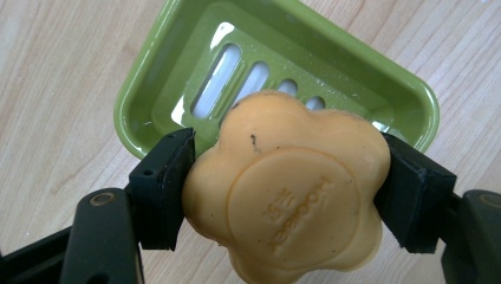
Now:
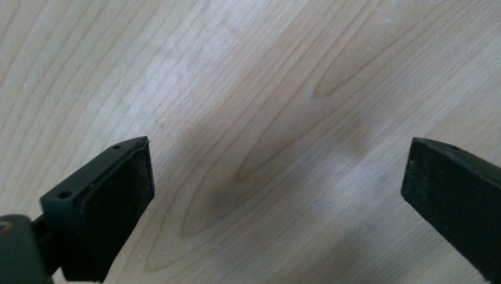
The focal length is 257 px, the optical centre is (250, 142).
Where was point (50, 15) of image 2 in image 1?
out of view
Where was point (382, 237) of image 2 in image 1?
out of view
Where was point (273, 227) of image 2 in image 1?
out of view
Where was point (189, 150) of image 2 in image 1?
out of view
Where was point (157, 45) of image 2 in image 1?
out of view
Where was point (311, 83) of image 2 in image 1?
out of view
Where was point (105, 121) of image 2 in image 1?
out of view
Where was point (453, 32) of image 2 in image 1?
out of view
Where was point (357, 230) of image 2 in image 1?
out of view
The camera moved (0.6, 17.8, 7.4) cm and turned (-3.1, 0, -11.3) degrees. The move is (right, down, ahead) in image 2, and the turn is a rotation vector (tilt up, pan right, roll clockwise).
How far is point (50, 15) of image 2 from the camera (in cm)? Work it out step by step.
In image 1: out of view, so can't triangulate
Depth ≈ 10.6 cm
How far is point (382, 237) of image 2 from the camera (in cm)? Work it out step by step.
In image 1: out of view, so can't triangulate
Depth ≈ 12.3 cm
